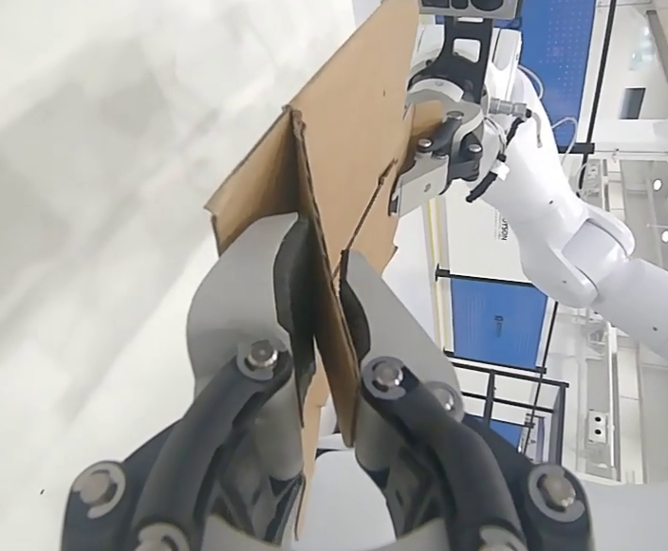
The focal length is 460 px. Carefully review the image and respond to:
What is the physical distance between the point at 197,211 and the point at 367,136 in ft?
0.649

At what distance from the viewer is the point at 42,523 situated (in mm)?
246

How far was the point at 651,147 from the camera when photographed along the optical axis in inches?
207.95

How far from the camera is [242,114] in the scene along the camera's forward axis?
0.373 metres

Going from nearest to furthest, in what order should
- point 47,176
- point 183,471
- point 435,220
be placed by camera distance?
point 183,471
point 47,176
point 435,220

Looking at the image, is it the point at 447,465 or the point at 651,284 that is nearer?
the point at 447,465

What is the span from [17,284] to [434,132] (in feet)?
0.804

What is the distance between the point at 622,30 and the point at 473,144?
703.8 cm

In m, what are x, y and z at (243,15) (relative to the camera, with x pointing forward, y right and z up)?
(0.352, -0.073, 0.208)

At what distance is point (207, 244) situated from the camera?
1.161 ft

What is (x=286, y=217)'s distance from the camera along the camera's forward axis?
0.404 ft

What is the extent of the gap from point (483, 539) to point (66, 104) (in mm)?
260

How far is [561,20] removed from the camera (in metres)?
2.616

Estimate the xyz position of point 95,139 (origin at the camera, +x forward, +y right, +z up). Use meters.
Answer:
(0.246, -0.133, 0.075)

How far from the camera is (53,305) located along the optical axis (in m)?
0.236

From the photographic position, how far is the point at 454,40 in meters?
0.317

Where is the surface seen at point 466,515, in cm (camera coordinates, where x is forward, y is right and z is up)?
(6.6, 1.9, -3.4)

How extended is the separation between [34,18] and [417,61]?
0.866 ft

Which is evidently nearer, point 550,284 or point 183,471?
point 183,471

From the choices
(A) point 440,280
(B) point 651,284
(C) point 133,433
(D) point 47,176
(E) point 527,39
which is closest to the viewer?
(D) point 47,176

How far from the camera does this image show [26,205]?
0.703 feet

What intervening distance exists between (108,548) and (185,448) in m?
0.017

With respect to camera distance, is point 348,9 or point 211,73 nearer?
point 211,73
